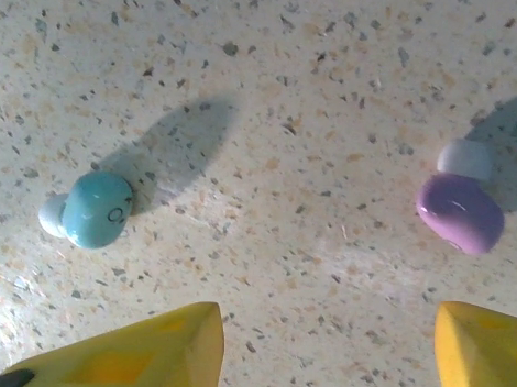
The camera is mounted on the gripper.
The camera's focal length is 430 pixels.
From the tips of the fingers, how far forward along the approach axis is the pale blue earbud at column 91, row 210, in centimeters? approximately 2.3 centimeters
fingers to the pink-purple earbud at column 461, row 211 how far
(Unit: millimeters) approximately 41 millimeters
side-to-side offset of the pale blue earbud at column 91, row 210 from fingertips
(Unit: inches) 2.3 inches to the left
